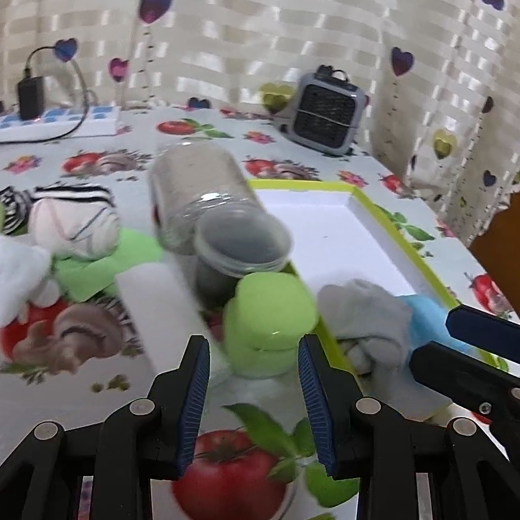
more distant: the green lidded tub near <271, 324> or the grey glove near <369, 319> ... grey glove
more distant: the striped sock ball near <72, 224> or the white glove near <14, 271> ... striped sock ball
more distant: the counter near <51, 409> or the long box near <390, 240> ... long box
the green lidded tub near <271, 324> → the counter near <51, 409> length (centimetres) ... 15.1
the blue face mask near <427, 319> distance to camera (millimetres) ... 236
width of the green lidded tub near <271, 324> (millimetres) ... 58
